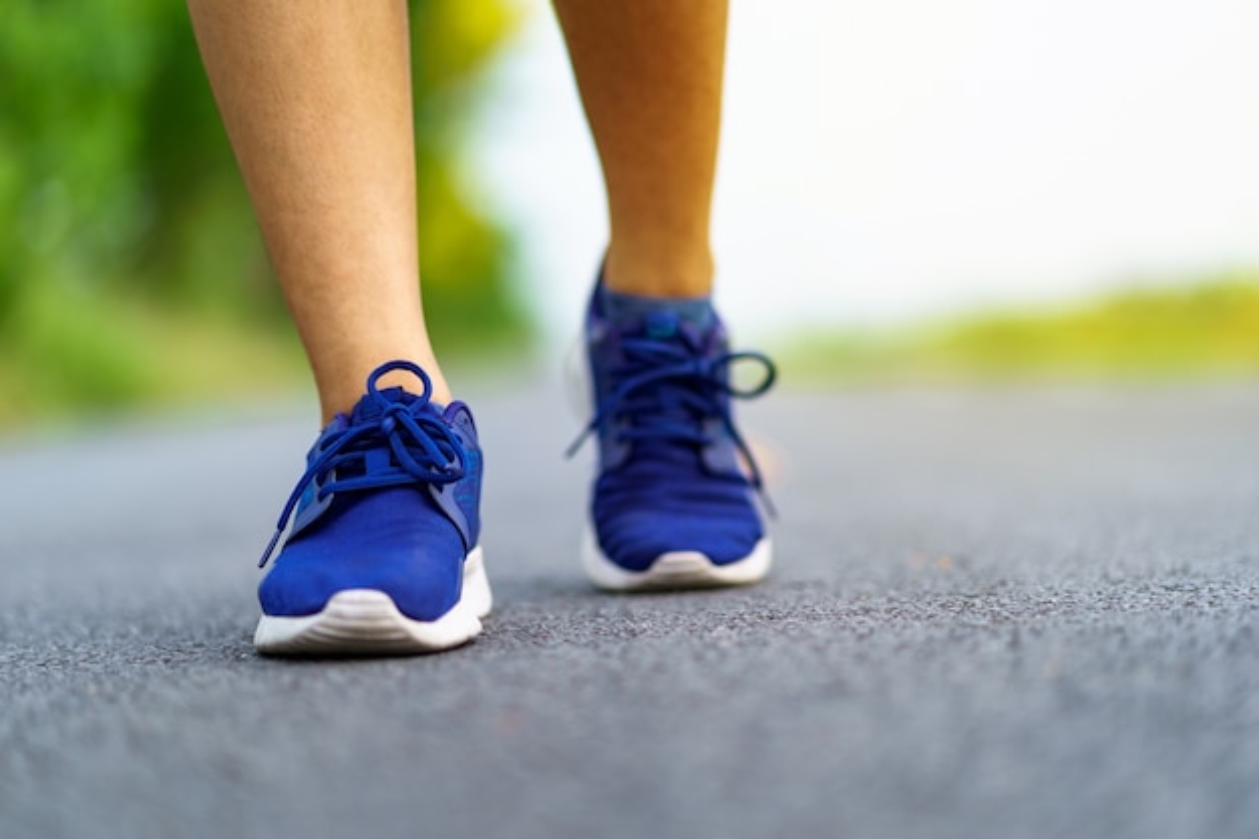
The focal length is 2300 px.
[INFO] distance the blue sneaker at <670, 453> to the shoe lace at <678, 397>: 32 mm
[INFO] the shoe lace at <678, 397> depth value: 1219 mm
[INFO] the blue sneaker at <670, 453> aperture needed: 89 mm
